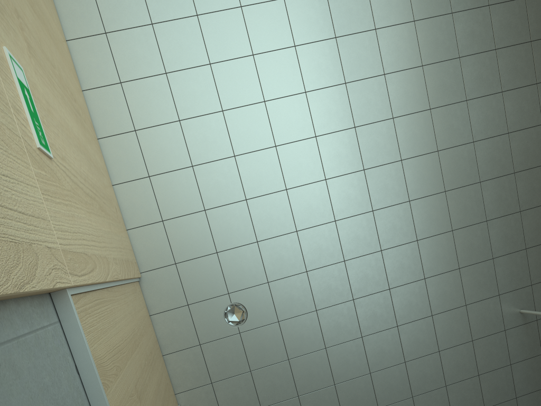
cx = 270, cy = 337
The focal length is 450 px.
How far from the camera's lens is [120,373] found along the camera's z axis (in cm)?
180

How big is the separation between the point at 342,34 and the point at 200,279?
2113 mm

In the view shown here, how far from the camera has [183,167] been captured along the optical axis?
329 cm

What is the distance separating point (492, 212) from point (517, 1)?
5.33 ft

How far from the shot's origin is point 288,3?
3.26 m

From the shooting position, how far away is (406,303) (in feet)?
12.3

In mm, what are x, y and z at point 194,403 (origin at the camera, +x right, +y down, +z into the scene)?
(-606, 525, 3561)

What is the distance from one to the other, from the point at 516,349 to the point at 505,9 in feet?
9.06

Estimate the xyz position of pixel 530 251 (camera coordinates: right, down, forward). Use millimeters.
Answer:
(2258, -742, 3894)

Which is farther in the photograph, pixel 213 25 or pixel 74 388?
pixel 213 25

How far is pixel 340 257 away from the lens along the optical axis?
360 centimetres

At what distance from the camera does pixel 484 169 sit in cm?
371

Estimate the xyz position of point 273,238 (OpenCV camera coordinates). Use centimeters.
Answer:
(3, -77, 348)

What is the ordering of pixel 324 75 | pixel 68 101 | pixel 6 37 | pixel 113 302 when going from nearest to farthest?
1. pixel 6 37
2. pixel 113 302
3. pixel 68 101
4. pixel 324 75

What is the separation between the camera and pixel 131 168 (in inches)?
127

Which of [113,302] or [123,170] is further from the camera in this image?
[123,170]

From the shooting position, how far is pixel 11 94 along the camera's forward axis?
1318mm

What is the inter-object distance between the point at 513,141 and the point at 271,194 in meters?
2.09

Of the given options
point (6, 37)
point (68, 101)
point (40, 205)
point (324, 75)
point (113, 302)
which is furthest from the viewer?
point (324, 75)

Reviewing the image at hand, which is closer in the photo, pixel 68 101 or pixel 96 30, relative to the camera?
pixel 68 101

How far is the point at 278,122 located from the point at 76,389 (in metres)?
2.76

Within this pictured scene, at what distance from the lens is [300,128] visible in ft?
11.1

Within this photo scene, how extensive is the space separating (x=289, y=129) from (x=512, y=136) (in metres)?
1.88
